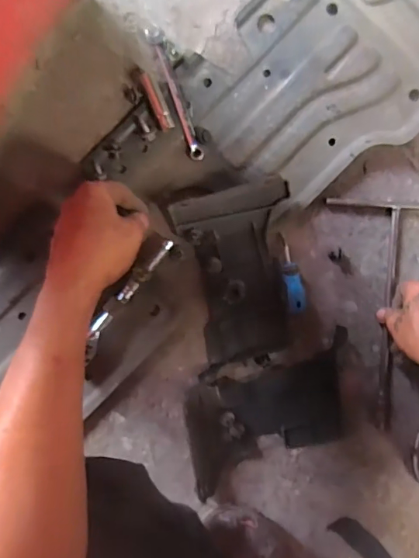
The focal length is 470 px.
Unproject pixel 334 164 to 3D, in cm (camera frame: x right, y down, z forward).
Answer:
(15.4, -14.0, 58.1)

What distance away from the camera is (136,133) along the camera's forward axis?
569 mm

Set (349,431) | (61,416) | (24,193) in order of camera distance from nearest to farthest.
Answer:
(61,416) < (24,193) < (349,431)

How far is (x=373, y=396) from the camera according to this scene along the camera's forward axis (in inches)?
24.24

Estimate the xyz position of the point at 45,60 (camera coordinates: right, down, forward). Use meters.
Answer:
(-0.182, -0.243, 0.540)

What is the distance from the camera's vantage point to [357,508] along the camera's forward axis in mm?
629

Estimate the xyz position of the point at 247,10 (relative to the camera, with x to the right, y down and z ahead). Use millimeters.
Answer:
(46, -320, 575)

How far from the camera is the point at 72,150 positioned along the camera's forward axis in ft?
1.843

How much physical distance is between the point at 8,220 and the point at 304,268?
1.185 ft

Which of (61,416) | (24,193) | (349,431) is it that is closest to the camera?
(61,416)

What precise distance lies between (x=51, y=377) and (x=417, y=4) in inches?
24.13

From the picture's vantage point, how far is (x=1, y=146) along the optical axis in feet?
1.779

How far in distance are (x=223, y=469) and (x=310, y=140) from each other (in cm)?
42.8

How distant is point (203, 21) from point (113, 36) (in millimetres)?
108

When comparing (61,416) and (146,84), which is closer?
(61,416)

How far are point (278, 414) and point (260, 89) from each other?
408 millimetres

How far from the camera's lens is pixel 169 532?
38.6cm

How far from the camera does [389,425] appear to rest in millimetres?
622

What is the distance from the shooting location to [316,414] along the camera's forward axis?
2.008 ft

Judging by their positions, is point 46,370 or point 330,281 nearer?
point 46,370

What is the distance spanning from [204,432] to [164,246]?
0.772 feet

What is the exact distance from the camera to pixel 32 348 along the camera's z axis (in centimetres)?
33.1
